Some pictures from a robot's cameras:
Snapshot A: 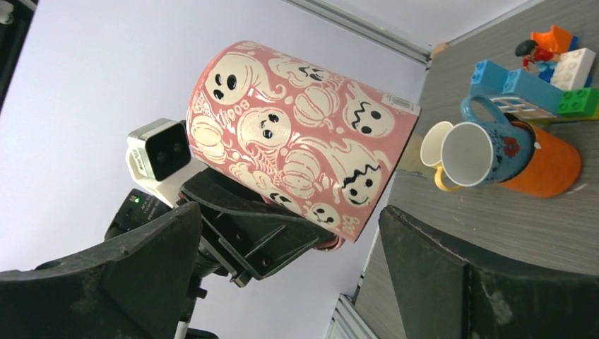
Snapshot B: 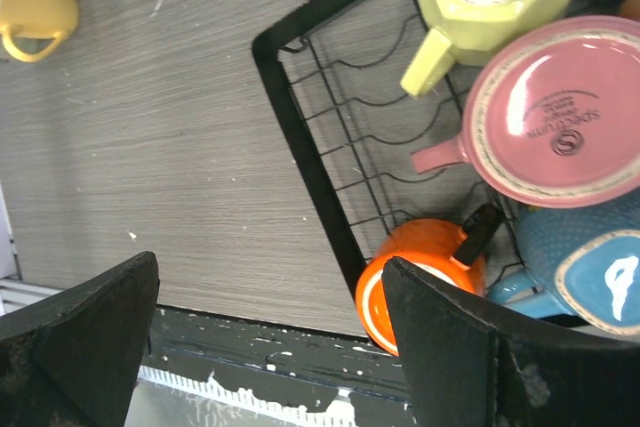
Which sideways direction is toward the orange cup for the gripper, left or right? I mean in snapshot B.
Right

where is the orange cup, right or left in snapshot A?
Right

